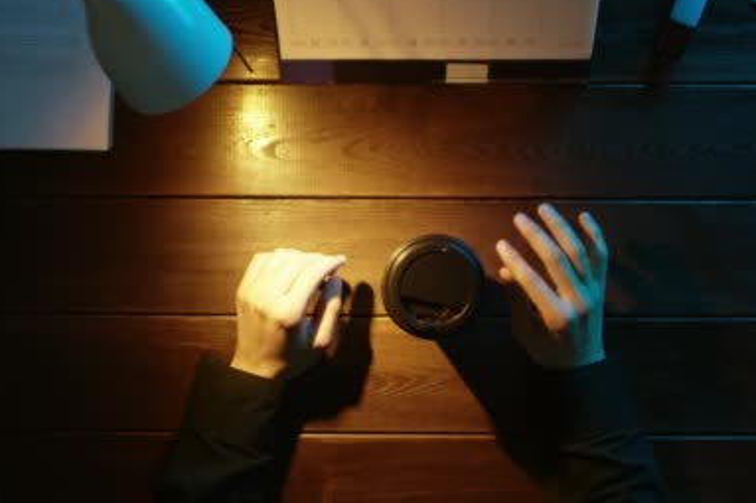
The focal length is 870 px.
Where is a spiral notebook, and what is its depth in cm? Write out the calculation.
Location: (437, 14)
Opposite edges: (279, 18), (595, 14)
Apparent size = sqrt((595 - 279)^2 + (18 - 14)^2) = 316 px
True size ≈ 28.9 cm
Depth = focal length * true size / apparent size = 870 * 28.9 / 316 = 79.6 cm
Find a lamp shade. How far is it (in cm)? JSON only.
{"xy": [152, 34], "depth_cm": 56.2}
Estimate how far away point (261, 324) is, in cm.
75.3
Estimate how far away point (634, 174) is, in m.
0.844
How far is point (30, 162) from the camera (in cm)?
84.1
